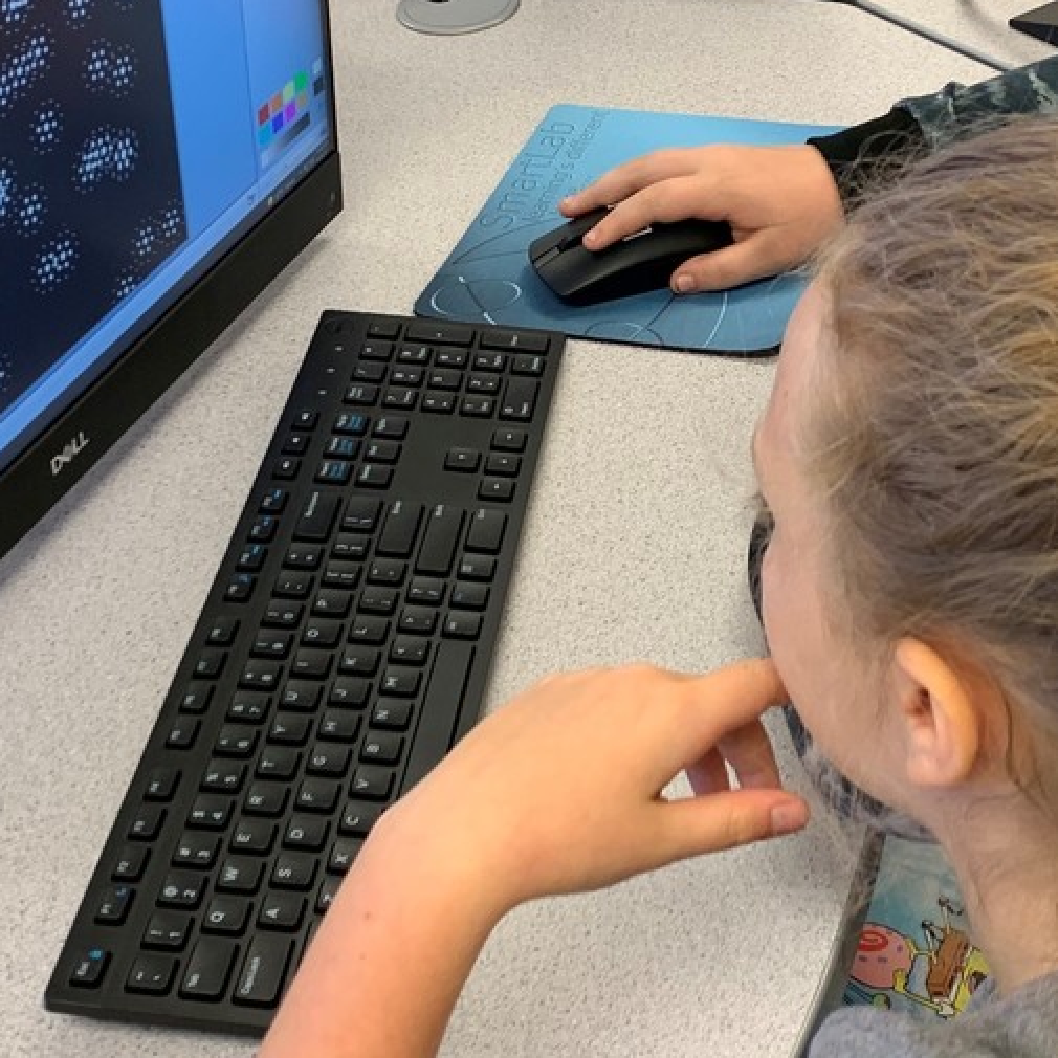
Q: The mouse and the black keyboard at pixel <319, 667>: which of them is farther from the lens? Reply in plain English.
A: The mouse is the farther one.
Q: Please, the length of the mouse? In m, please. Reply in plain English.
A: 0.11 m or so.
